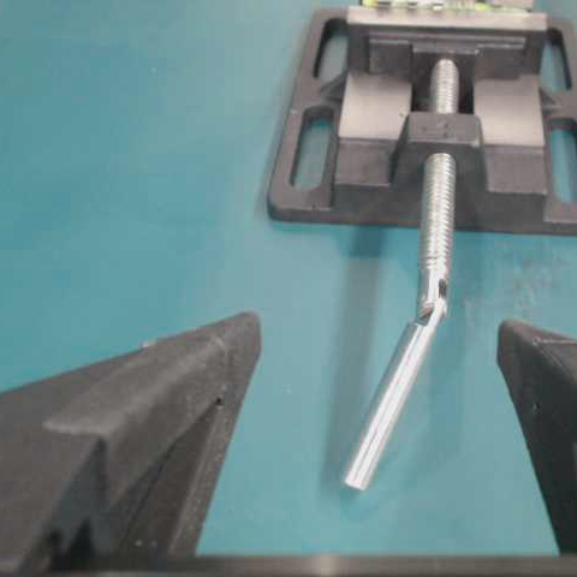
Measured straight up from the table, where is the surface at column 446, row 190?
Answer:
It's 4.5 cm up.
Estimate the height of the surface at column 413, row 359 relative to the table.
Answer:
It's 3.5 cm up.
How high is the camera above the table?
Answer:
The camera is at 26.3 cm.
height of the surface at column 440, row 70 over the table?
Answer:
It's 4.3 cm up.
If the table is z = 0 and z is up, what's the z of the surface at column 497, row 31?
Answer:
It's 5.2 cm up.
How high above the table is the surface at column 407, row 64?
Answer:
It's 3.5 cm up.
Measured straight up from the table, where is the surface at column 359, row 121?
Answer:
Its height is 2.8 cm.
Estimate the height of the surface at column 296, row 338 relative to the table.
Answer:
It's 0.0 cm up.
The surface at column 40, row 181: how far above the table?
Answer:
It's 0.0 cm up.
